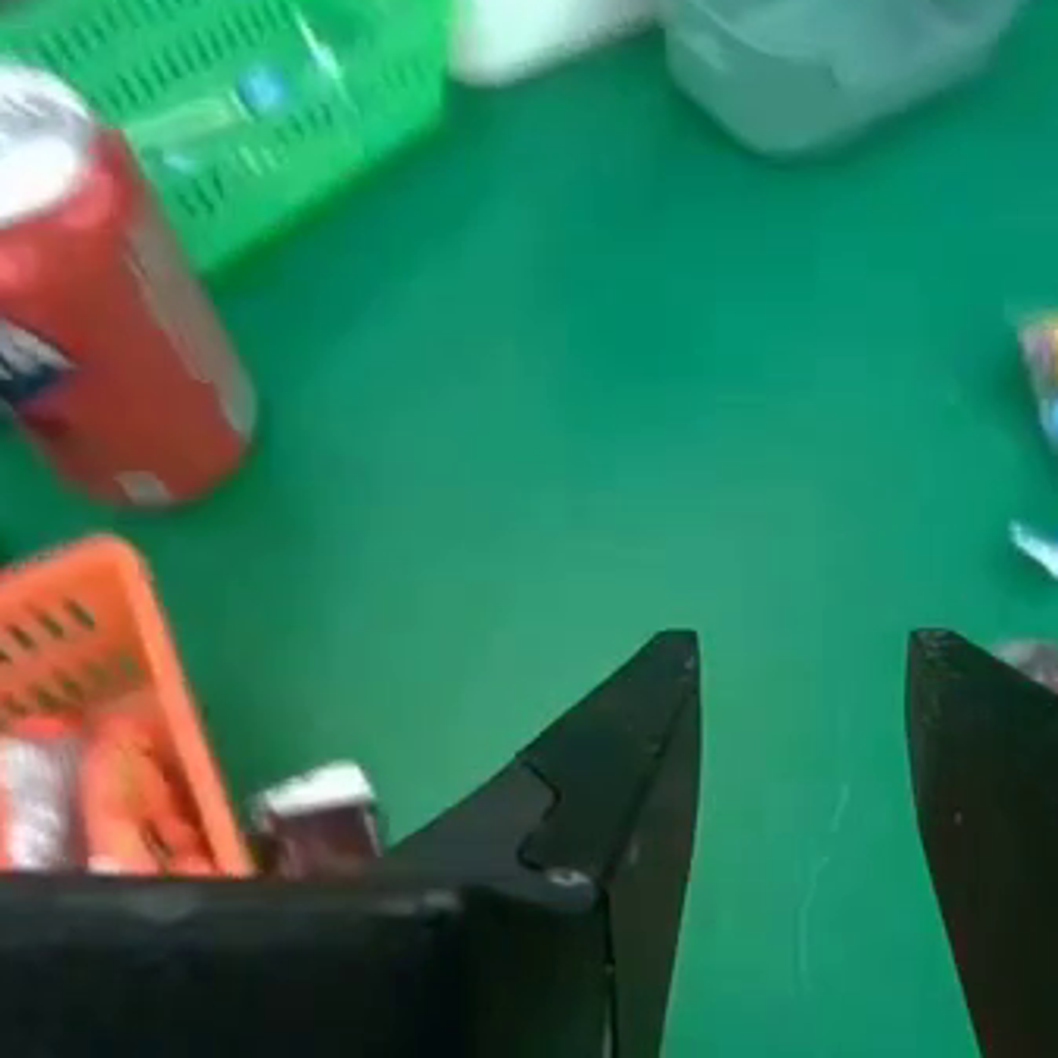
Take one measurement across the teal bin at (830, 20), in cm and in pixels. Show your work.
Real span: about 13.7 cm
Edges: (670, 40), (996, 40)
Span in pixels = 996 - 670 = 326 px
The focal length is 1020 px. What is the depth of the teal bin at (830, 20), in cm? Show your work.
Depth = focal length * real span / span in pixels = 1020 * 13.7 / 326 = 42.9 cm
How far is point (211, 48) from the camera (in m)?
0.423
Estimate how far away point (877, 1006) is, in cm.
26.4
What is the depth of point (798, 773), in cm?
29.3
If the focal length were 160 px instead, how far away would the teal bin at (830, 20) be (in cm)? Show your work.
Depth = focal length * real span / span in pixels = 160 * 13.7 / 326 = 6.7 cm
